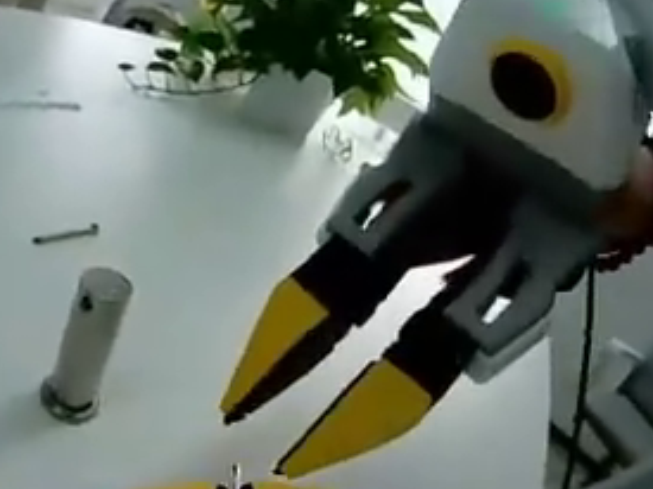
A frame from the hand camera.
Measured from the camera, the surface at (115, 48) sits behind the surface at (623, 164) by 74.2 cm.
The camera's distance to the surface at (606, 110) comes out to 12.6 cm.
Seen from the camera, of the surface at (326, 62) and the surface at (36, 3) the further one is the surface at (36, 3).
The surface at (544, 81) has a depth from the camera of 12.9 cm.
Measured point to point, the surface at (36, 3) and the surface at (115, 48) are 248.1 cm apart.
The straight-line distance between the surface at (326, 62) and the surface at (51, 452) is 71.2 cm.
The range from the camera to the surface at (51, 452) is 15.9 cm.
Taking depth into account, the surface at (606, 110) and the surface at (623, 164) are 2.3 cm apart.
